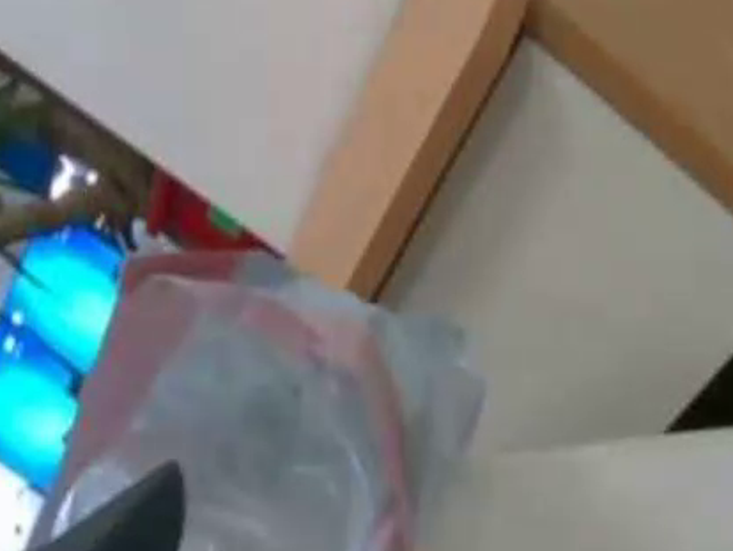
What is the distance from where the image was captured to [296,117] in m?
0.772

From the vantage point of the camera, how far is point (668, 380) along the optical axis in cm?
41.8

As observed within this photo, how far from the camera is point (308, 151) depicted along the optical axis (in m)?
0.784

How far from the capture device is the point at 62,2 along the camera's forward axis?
2.503 feet

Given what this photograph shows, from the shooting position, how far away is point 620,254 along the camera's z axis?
15.19 inches

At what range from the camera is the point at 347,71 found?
29.25 inches

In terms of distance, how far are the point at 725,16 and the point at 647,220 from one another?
0.439ft

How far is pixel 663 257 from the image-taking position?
38.4 centimetres

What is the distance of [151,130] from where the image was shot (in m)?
0.806

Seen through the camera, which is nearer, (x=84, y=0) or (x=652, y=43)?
(x=652, y=43)

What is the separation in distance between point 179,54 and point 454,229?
0.440m

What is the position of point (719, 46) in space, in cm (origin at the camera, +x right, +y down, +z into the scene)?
(17.6, -8.5, 42.5)

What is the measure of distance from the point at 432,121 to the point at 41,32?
53.6cm

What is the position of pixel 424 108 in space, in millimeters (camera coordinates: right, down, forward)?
(26, -54, 388)

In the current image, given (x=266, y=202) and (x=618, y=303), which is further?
(x=266, y=202)

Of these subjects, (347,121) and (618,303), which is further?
(347,121)

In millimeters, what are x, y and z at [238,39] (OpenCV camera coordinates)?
(-105, -145, 748)

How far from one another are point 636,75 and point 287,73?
0.446 m

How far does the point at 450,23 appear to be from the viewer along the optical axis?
0.415 meters

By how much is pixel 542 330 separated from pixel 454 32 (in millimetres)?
112

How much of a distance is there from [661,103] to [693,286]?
0.074 metres
